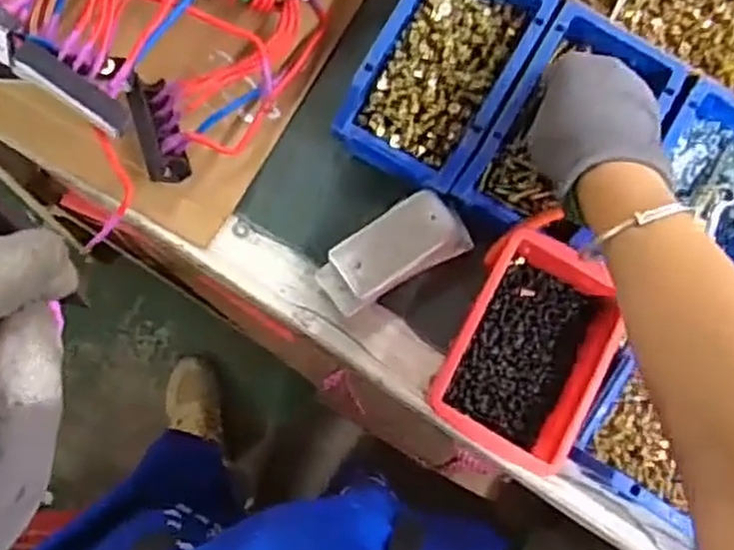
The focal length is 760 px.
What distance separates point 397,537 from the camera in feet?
1.846

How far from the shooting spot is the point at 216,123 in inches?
22.62

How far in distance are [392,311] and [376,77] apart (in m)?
0.177

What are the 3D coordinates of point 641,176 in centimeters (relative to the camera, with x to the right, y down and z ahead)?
(14.8, -5.4, 43.2)

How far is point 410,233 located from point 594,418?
0.180m

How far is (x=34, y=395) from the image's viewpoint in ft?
0.721

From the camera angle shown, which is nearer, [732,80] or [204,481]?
[732,80]

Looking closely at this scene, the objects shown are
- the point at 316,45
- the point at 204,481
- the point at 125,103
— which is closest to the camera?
the point at 125,103

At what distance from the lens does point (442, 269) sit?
58.4 cm

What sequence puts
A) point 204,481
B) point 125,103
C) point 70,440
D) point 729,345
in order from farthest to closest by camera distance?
point 70,440, point 204,481, point 125,103, point 729,345

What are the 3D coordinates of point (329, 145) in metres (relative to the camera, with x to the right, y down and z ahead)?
(-0.031, -0.102, 0.593)

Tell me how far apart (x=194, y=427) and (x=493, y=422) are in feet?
2.584

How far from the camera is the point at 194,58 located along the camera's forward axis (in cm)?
59.0

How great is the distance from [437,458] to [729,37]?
1.744 feet

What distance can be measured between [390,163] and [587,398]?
0.710ft

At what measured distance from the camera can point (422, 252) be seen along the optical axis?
1.861 ft

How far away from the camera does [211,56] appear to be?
585 millimetres

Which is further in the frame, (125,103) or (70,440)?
(70,440)

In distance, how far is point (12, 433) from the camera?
0.711 ft

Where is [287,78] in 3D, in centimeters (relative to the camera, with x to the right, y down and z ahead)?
(-6.2, -15.0, 57.5)

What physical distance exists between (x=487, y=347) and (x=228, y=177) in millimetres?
232

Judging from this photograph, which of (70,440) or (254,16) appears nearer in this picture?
(254,16)

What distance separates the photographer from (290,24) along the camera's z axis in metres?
0.582
